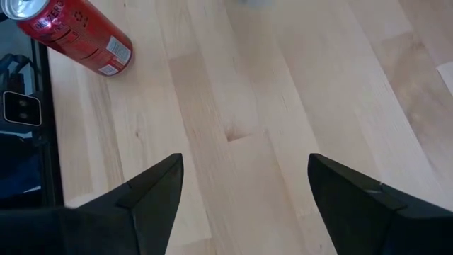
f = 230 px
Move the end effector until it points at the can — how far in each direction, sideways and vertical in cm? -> 16.4 centimeters left; 7.2 centimeters up
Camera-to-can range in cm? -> 21.8 centimeters
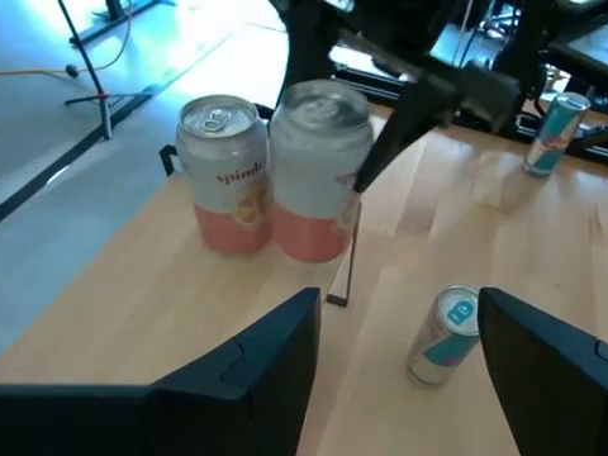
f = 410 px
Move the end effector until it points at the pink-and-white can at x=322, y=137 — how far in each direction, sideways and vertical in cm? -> 3.3 centimeters left; 2.6 centimeters up
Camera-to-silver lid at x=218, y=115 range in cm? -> 28.6 centimeters
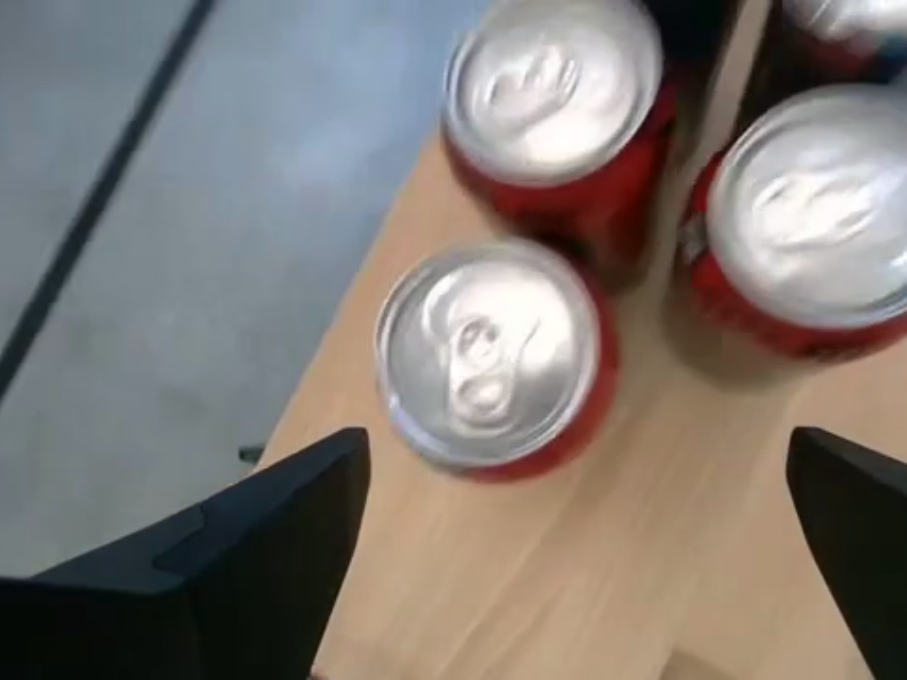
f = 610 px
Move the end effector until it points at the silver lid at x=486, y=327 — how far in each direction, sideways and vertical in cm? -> 1.7 centimeters left; 1.1 centimeters up
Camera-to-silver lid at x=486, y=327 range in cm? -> 14.2 centimeters
